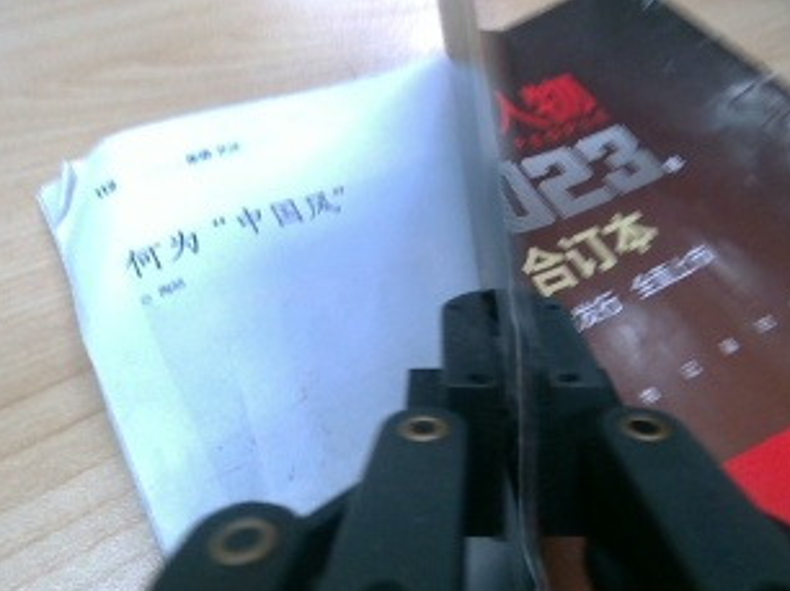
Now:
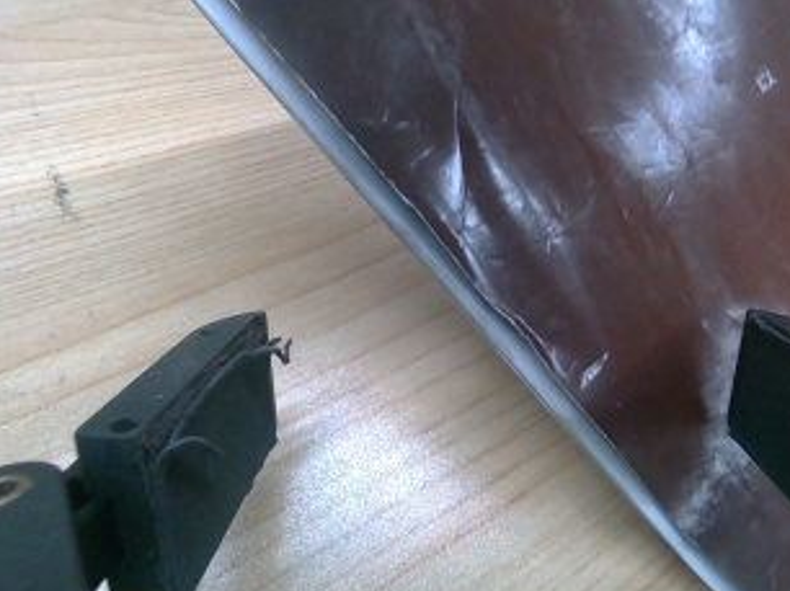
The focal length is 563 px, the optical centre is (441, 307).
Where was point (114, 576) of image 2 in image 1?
on the gripper
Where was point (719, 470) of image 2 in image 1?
hidden
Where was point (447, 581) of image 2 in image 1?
out of view
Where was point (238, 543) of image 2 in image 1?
out of view
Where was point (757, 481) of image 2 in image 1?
hidden
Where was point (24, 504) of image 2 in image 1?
on the gripper
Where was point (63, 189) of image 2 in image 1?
out of view
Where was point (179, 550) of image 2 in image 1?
on the gripper
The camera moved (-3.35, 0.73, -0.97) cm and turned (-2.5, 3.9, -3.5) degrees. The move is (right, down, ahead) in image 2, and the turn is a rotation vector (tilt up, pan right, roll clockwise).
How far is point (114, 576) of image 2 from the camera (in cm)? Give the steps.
In image 1: it moves with the camera, so can't triangulate
Estimated depth ≈ 6.1 cm
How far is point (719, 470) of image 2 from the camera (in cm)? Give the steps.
In image 1: hidden, so can't triangulate
Estimated depth ≈ 9.7 cm
